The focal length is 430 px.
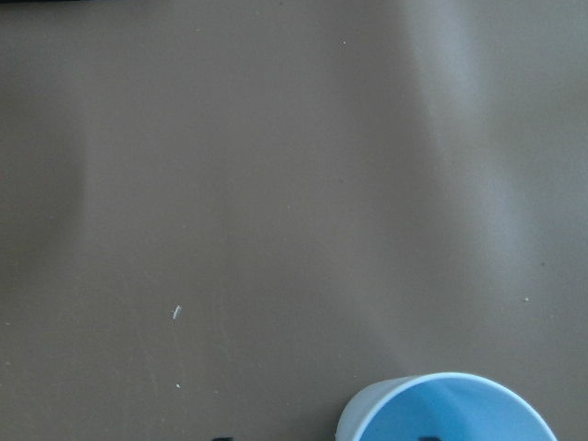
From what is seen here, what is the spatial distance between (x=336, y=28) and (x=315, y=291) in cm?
17.1

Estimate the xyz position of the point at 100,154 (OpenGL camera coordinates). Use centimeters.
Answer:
(-11.2, 3.8, -25.0)

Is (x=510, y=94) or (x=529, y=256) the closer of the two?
(x=529, y=256)

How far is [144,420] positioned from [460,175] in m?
0.22

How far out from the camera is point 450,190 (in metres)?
0.26

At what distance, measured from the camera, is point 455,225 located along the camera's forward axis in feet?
0.82

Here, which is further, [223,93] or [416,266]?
[223,93]

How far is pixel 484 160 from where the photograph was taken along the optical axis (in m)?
0.26

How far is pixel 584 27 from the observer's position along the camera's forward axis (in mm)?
294

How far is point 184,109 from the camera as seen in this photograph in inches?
10.28

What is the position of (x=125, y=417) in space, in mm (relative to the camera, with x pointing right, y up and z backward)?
(-83, -98, -214)

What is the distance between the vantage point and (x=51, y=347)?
0.724 feet

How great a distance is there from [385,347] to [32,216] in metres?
0.20

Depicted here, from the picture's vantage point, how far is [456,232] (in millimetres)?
249

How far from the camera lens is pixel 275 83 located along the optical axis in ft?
0.88

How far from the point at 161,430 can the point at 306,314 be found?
0.09 meters

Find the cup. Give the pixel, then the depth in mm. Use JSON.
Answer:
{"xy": [451, 411], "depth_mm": 219}
